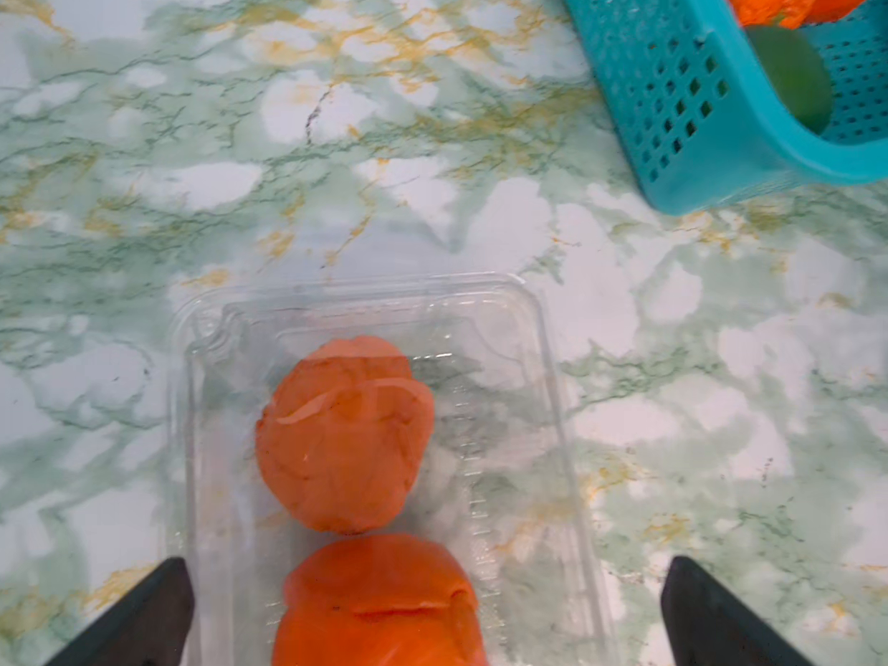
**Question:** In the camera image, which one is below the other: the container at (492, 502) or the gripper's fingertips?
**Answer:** The gripper's fingertips

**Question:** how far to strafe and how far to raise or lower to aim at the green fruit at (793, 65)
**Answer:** Right by 18.1 centimeters, then up by 8.2 centimeters

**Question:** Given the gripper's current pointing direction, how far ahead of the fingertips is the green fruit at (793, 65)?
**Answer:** 19.5 centimeters

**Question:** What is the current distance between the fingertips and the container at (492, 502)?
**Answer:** 13.3 centimeters

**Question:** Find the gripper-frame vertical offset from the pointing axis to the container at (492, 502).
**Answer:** Down by 8.4 centimeters

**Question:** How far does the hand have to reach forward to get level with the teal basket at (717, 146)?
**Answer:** 15.2 centimeters

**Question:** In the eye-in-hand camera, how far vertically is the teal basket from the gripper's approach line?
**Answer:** Up by 5.3 centimeters

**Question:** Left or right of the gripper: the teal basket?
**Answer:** Right

